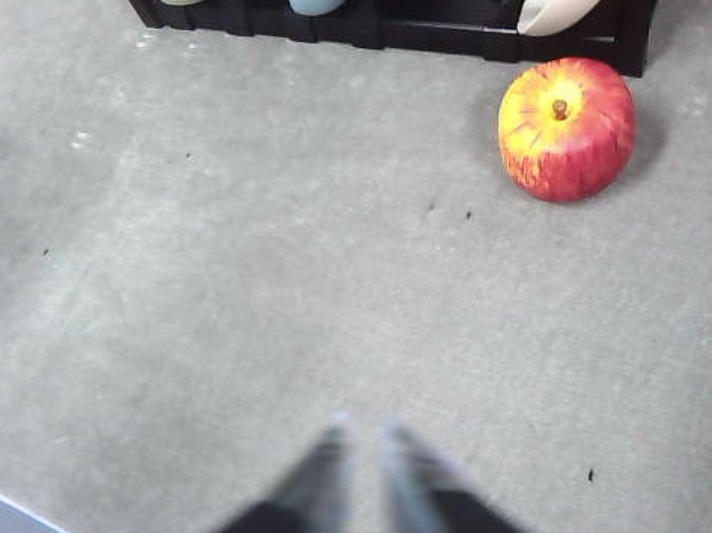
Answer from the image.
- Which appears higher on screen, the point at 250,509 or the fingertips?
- The fingertips.
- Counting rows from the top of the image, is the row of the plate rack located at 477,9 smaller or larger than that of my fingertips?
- Smaller.
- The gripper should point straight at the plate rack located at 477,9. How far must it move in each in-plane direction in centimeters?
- Right 7.7 cm, then up 9.4 cm.
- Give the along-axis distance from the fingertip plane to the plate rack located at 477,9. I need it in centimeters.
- 39.8 cm.
